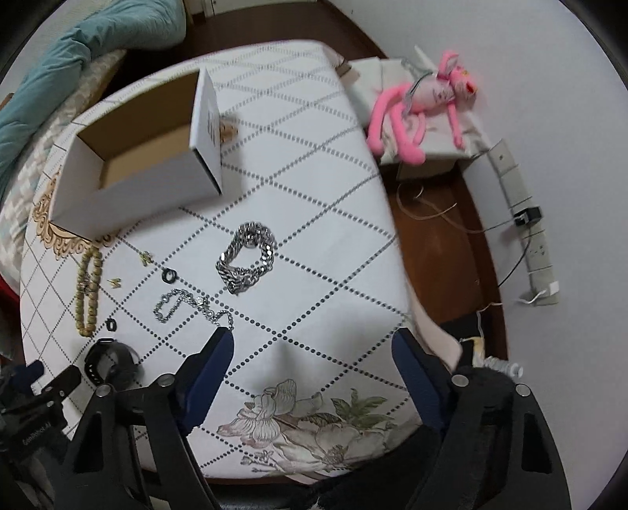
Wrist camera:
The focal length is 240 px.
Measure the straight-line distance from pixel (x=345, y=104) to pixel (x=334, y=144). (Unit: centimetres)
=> Roughly 7.1cm.
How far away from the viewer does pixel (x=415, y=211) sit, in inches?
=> Close to 27.2in.
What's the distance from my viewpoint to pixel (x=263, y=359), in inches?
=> I'd say 7.1in.
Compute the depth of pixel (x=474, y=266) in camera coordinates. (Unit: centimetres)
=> Roughly 66.6cm from the viewpoint.
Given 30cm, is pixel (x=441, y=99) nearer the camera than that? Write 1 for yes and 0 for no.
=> 0
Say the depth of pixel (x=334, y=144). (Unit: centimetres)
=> That's 22.1cm.
